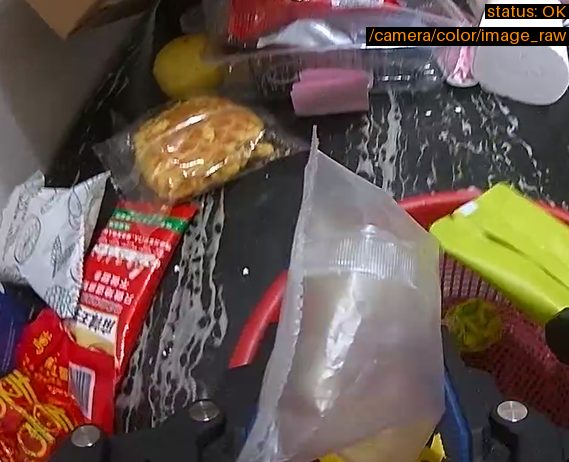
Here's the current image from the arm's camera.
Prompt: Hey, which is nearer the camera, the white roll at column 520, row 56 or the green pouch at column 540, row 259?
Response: the green pouch

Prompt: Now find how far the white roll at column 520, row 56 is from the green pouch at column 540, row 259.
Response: 209 mm

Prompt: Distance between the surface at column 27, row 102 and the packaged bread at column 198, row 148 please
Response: 192 mm

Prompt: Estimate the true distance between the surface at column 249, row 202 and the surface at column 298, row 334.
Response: 169 mm

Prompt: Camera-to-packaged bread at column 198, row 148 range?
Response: 239 mm

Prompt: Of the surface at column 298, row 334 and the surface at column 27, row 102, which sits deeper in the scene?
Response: the surface at column 27, row 102

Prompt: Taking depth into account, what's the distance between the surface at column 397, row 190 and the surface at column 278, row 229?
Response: 73 mm

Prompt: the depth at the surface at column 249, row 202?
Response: 241 mm

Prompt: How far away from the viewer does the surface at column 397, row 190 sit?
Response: 231 mm

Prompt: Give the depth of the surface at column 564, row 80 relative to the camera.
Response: 234 mm

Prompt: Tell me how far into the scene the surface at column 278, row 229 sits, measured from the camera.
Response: 226 mm

